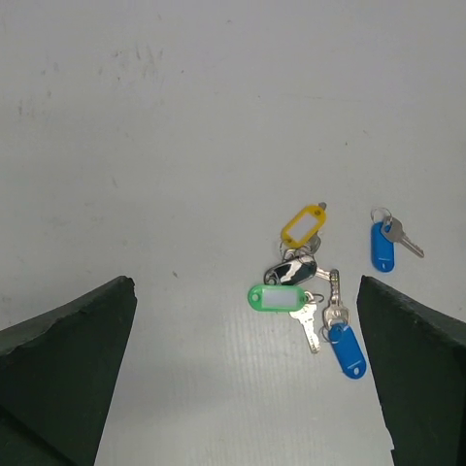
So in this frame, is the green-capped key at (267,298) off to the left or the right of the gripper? Right.
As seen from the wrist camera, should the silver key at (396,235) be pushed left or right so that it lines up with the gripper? Left.
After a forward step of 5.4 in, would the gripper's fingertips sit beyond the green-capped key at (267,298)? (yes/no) Yes.
